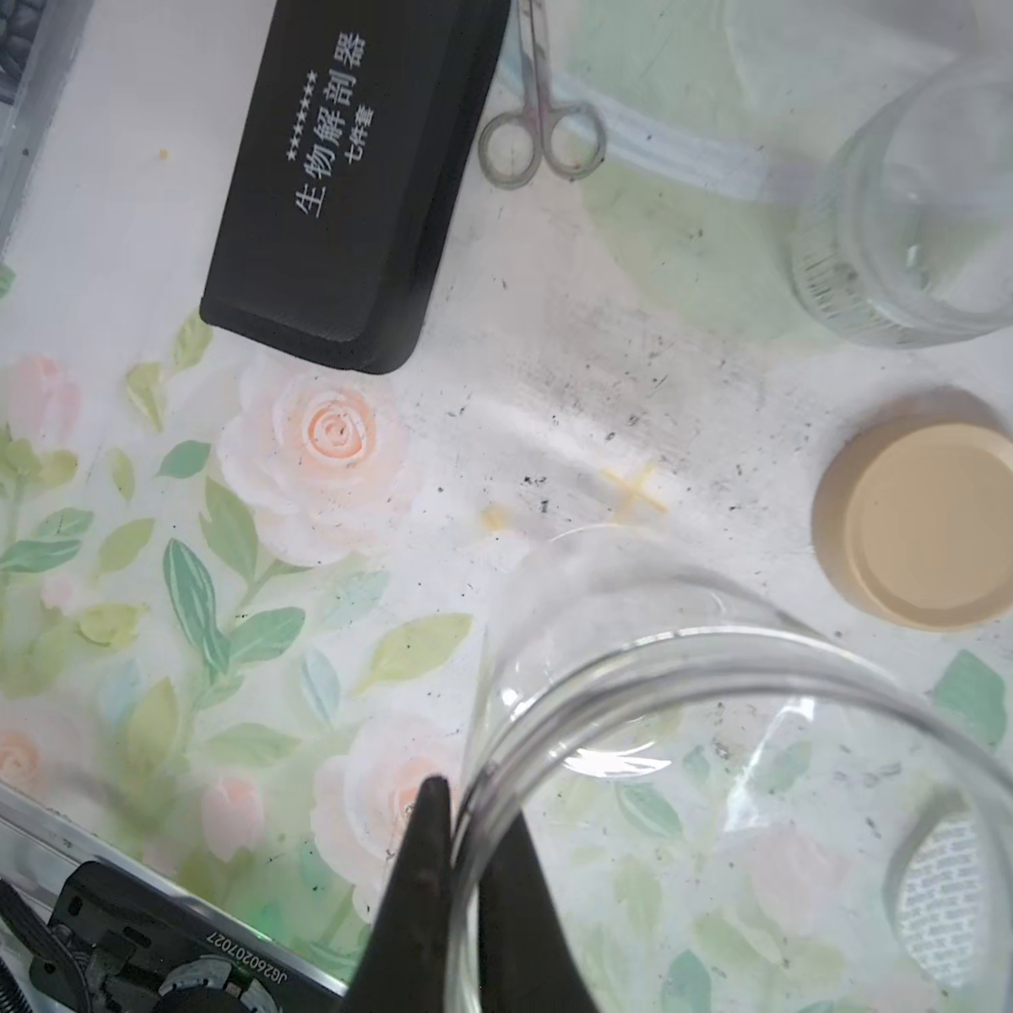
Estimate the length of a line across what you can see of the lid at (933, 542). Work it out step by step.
True size ≈ 8.0 cm
Opposite edges: (933, 421), (933, 629)
Size in the image = 629 - 421 = 208 px
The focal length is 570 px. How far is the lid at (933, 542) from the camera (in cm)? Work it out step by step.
Depth = focal length × true size / size in the image = 570 × 8.0 / 208 = 21.9 cm
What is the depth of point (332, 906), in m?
0.280
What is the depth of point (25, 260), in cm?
27.4
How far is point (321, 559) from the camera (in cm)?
26.6
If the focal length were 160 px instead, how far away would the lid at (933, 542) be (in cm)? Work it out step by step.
Depth = focal length × true size / size in the image = 160 × 8.0 / 208 = 6.2 cm
